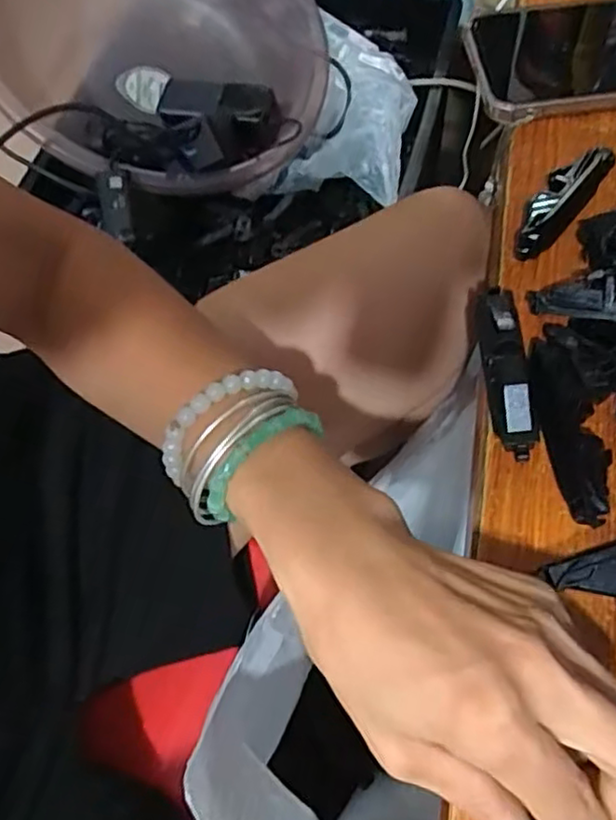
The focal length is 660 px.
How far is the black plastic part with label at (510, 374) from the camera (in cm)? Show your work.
Endpoints: (490, 287), (521, 459)
True span ≈ 7.6 cm
Span in the image = √((521 - 490)² + (459 - 287)²) = 175 px
Distance = focal length × true span / span in the image = 660 × 7.6 / 175 = 28.7 cm
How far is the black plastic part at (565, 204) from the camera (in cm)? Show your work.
Endpoints: (604, 147), (517, 259)
True span ≈ 7.1 cm
Span in the image = √((604 - 517)² + (259 - 147)²) = 142 px
Distance = focal length × true span / span in the image = 660 × 7.1 / 142 = 33.0 cm
